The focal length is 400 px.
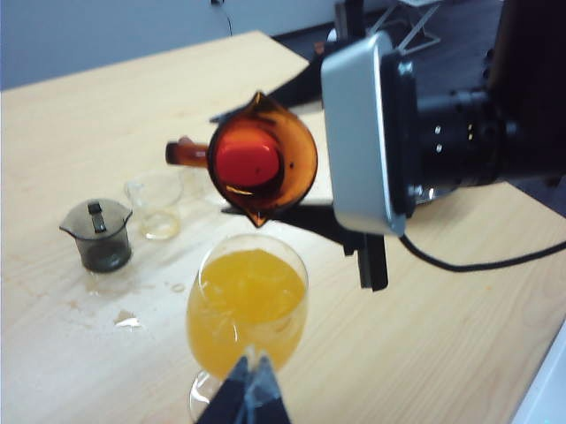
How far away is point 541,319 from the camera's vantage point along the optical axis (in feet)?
1.613

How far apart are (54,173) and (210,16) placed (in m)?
2.007

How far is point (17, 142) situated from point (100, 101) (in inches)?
5.79

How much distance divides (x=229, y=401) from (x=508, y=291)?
525 millimetres

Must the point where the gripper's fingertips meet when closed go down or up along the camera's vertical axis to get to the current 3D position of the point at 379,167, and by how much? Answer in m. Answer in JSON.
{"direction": "up", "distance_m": 0.054}

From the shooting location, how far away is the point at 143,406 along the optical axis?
35.8 cm

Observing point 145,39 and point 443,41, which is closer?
point 145,39

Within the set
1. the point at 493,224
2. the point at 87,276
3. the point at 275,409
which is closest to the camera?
the point at 275,409

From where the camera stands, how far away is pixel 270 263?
0.830 ft

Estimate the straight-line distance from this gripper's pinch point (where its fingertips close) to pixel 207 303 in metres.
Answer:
0.136

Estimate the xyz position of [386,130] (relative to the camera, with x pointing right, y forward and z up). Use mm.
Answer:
(34, 142, 29)

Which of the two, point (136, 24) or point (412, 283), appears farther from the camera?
point (136, 24)

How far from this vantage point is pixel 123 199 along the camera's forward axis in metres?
0.521

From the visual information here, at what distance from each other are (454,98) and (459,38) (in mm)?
3650

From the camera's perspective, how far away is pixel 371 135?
141 millimetres

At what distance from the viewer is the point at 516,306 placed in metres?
0.500

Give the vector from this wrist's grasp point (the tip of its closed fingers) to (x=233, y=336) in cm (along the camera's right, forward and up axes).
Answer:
(-2.2, 12.9, -3.1)

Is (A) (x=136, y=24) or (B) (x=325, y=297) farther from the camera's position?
(A) (x=136, y=24)

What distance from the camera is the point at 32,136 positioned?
57.4 centimetres

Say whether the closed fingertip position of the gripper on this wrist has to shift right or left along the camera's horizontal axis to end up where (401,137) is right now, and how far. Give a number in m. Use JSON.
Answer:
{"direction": "right", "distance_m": 0.049}

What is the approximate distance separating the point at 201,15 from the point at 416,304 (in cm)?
216.9

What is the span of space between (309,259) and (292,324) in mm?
267

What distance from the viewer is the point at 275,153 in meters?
0.234

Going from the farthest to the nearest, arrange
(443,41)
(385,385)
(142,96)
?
1. (443,41)
2. (142,96)
3. (385,385)

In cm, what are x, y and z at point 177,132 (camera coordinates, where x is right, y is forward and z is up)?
(-17.8, 63.3, 12.7)

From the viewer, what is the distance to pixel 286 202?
223 mm

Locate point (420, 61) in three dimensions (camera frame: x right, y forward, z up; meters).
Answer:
(0.938, 2.914, 1.098)
